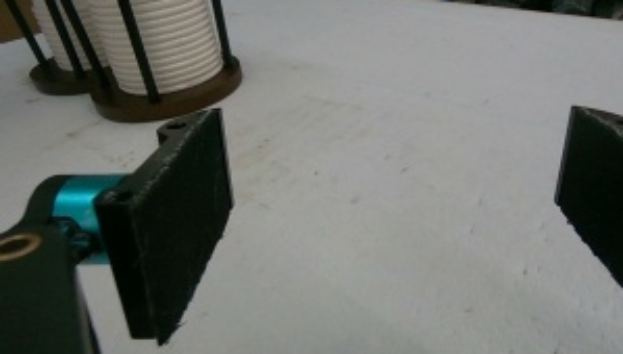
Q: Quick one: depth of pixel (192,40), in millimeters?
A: about 311 mm
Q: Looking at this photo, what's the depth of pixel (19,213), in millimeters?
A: about 243 mm
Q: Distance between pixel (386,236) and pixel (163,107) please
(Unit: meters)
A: about 0.19 m
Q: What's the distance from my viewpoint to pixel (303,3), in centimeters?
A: about 52 cm
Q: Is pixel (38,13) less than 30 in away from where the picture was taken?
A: yes
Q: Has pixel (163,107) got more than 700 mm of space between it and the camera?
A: no
